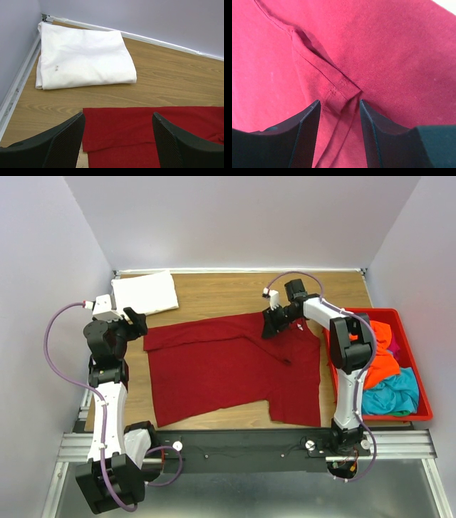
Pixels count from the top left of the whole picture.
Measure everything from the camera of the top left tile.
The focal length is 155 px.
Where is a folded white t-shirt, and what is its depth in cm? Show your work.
Pixel: (84, 59)
Opposite edges: (40, 52), (128, 52)
Apparent size = 128 - 40 = 88 px
True size ≈ 24.3 cm
Distance from the camera = focal length · true size / apparent size = 155 · 24.3 / 88 = 42.8 cm
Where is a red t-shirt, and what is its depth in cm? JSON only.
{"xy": [123, 134], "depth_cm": 37.8}
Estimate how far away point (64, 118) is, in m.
0.367
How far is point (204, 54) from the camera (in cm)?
64.0
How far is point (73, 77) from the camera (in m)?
0.389
